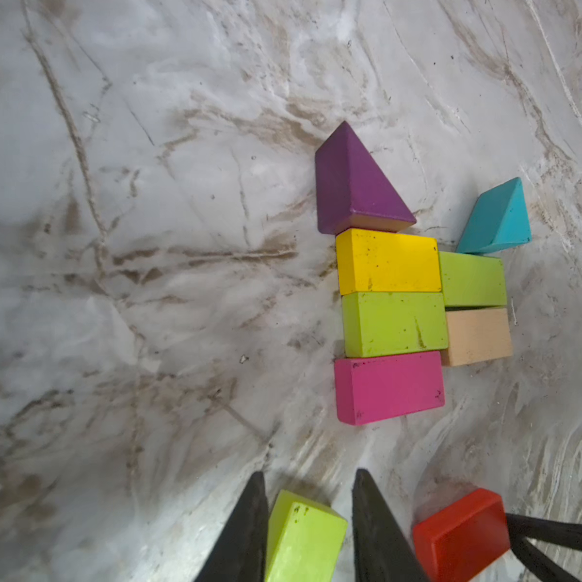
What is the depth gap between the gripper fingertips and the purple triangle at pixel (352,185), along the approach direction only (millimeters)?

The purple triangle at pixel (352,185) is 89 mm ahead.

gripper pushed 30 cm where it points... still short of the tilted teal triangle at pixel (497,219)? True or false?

False

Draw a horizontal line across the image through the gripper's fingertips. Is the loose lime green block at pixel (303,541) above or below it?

The loose lime green block at pixel (303,541) appears below the gripper's fingertips in the image.

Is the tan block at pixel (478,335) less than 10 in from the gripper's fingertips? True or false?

True

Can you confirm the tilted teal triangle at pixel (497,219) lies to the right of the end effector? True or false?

True

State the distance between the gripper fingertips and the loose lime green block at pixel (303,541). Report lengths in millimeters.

About 54 mm.

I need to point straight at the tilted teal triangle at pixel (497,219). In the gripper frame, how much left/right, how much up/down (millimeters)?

To center the tilted teal triangle at pixel (497,219) on the tool axis, the gripper moves 116 mm right and 39 mm up.

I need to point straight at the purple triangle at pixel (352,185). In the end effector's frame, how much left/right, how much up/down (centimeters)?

In the gripper frame, pointing the fingers straight at the purple triangle at pixel (352,185) calls for a shift of 1.9 cm right and 6.6 cm up.

